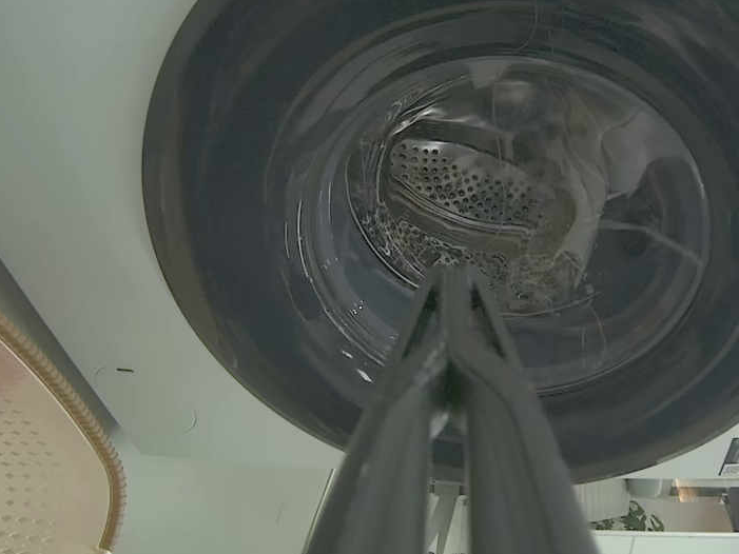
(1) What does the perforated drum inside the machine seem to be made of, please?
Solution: Metal, apparently stainless steel
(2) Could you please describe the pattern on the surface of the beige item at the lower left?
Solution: It has rows of small, diamond-like marks or holes.
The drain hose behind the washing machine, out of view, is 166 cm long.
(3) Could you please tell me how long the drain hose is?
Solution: The drain hose is 166 cm long.
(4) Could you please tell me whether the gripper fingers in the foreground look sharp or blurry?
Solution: Blurry
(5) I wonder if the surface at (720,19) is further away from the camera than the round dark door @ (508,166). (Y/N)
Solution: N
